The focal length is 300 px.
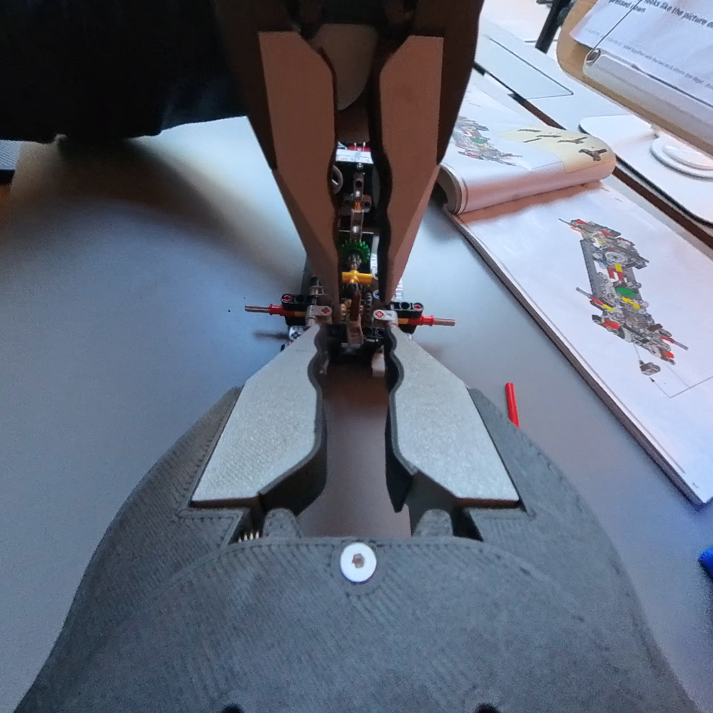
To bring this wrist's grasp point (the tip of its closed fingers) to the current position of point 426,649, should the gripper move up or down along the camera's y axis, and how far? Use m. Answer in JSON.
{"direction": "down", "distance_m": 0.054}

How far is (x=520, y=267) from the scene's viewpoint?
242 millimetres

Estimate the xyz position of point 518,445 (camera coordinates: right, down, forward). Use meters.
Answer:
(0.041, 0.023, 0.076)

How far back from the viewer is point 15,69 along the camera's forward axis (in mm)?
210

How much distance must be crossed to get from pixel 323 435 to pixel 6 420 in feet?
0.65

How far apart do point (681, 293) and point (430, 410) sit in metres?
0.29

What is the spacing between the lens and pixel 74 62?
21.4cm

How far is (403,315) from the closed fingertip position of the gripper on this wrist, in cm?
4.3

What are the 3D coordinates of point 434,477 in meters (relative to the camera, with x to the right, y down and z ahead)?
(0.018, 0.027, 0.068)

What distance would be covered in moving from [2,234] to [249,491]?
1.042ft

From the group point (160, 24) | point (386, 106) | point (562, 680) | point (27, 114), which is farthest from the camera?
point (27, 114)

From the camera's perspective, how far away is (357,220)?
179 mm

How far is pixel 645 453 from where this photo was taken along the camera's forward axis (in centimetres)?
17.6

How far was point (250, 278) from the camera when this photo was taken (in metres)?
0.22

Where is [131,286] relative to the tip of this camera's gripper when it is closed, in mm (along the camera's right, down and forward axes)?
(-159, -36, 59)

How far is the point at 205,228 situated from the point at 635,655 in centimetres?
30.1

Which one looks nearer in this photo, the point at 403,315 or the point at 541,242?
the point at 403,315

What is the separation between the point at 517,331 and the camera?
0.709 feet

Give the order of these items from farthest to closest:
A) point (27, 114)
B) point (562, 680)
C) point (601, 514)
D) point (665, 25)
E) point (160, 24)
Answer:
point (665, 25) → point (27, 114) → point (160, 24) → point (601, 514) → point (562, 680)

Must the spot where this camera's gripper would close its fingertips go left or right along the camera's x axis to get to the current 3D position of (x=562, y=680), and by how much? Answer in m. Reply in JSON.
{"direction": "right", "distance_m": 0.027}

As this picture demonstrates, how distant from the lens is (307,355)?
10.9cm

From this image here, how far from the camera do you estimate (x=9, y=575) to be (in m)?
0.13

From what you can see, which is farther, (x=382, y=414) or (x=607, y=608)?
(x=382, y=414)

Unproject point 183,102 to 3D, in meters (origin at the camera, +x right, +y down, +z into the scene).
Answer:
(-0.139, -0.204, 0.241)

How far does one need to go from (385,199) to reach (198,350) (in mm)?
143

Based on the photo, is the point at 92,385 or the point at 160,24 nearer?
the point at 92,385

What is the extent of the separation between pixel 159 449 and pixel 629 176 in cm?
51.9
